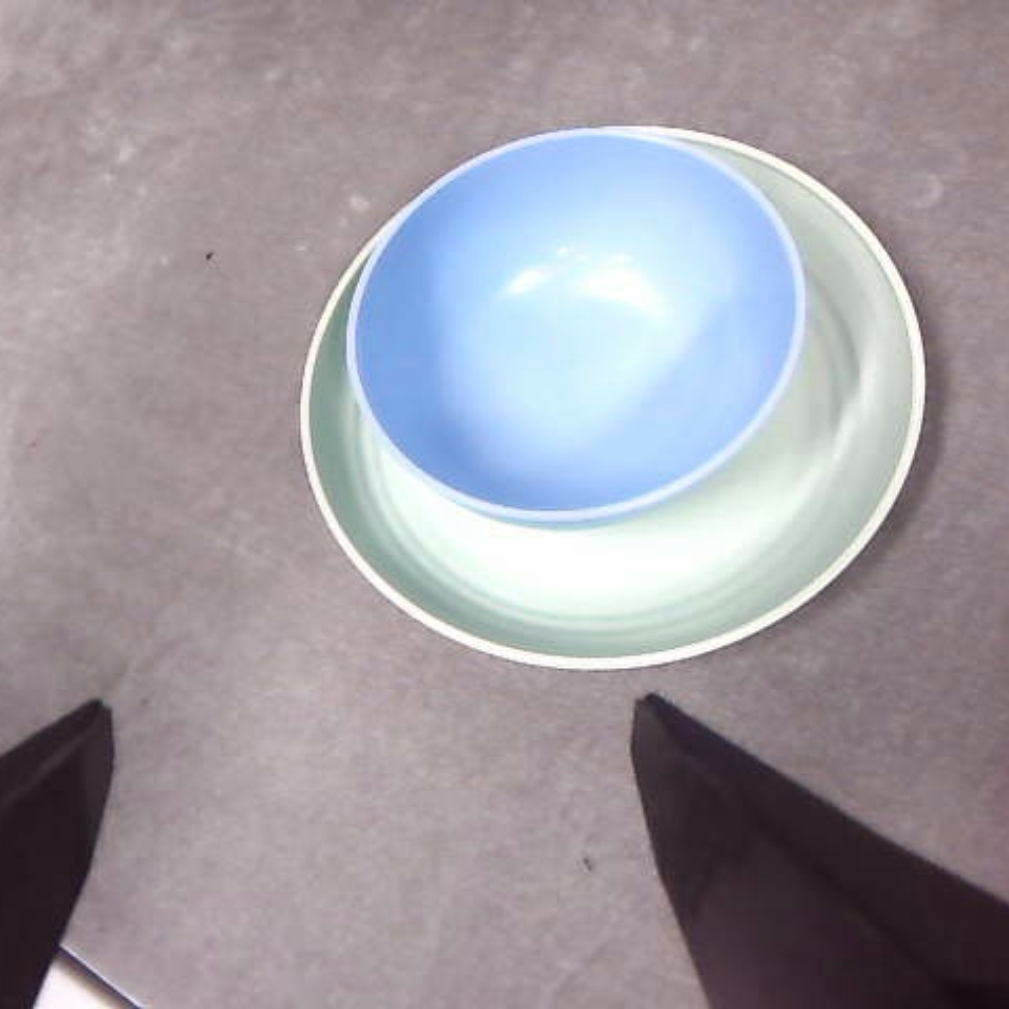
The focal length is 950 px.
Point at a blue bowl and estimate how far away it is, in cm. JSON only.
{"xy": [577, 314], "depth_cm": 36.1}
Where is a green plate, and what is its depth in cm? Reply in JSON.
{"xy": [774, 545], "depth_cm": 30.1}
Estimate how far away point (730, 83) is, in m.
0.379
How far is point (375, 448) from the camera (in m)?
0.356
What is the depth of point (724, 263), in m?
0.314
